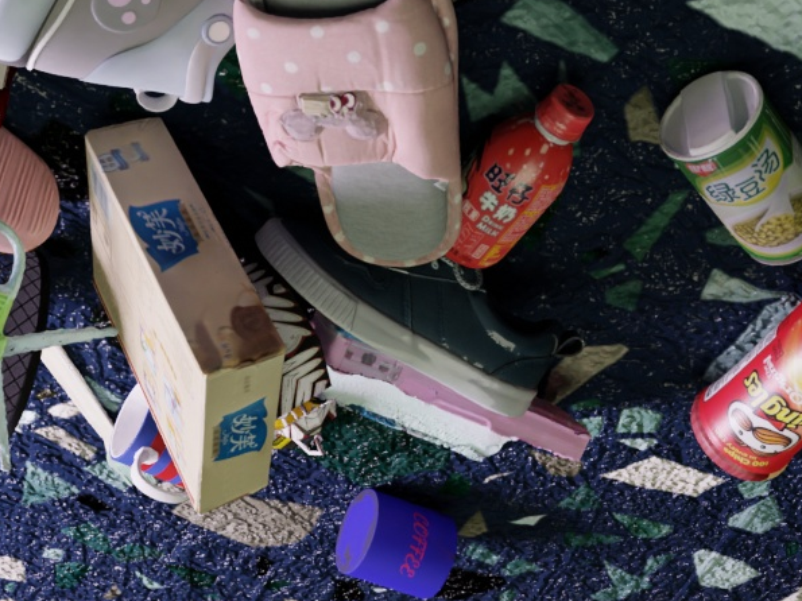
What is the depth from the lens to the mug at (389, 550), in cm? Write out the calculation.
Edges: (341, 526), (453, 564)
Physical size parallel to the image plane: about 10.9 cm
Size in pixels = sqrt((453 - 341)^2 + (564 - 526)^2) = 118 px
Focal length: about 1240 px
Depth = focal length * physical size / size in pixels = 1240 * 10.9 / 118 = 114.5 cm
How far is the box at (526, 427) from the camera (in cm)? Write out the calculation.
Edges: (320, 340), (587, 442)
Physical size parallel to the image plane: about 22.6 cm
Size in pixels = sqrt((587 - 320)^2 + (442 - 340)^2) = 286 px
Depth = focal length * physical size / size in pixels = 1240 * 22.6 / 286 = 98.0 cm
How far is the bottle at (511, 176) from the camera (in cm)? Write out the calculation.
Edges: (576, 86), (458, 265)
Physical size parallel to the image plane: about 13.6 cm
Size in pixels = sqrt((576 - 458)^2 + (265 - 86)^2) = 214 px
Depth = focal length * physical size / size in pixels = 1240 * 13.6 / 214 = 78.8 cm
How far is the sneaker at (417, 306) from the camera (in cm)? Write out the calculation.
Edges: (261, 229), (545, 381)
Physical size parallel to the image plane: about 22.4 cm
Size in pixels = sqrt((545 - 261)^2 + (381 - 229)^2) = 322 px
Depth = focal length * physical size / size in pixels = 1240 * 22.4 / 322 = 86.3 cm
